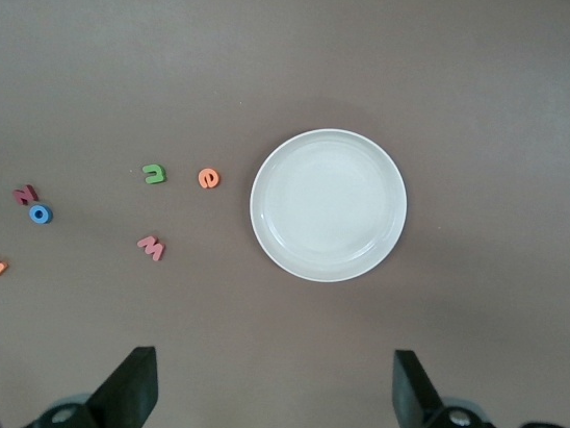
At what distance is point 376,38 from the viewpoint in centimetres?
48.2

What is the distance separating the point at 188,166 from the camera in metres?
0.532

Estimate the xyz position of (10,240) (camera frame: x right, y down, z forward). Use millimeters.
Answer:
(-378, 36, 571)

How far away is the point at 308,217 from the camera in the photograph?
1.746ft

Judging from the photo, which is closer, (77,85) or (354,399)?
(77,85)

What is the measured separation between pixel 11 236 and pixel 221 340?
0.322m

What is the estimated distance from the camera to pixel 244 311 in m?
0.575

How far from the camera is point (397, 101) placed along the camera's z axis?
1.631 feet

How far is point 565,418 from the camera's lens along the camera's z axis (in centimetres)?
58.0

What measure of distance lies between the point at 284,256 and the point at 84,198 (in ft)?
0.916

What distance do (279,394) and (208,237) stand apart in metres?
0.259

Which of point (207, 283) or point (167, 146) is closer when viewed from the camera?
point (167, 146)

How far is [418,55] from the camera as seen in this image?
1.586ft

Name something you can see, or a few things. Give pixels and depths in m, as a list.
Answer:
- beige plate [329, 205]: 0.527 m

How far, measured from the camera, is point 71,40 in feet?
1.660

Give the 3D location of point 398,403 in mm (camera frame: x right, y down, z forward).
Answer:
(40, 66, 138)

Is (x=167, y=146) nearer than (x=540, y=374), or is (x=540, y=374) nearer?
(x=167, y=146)

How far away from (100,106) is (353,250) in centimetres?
37.6
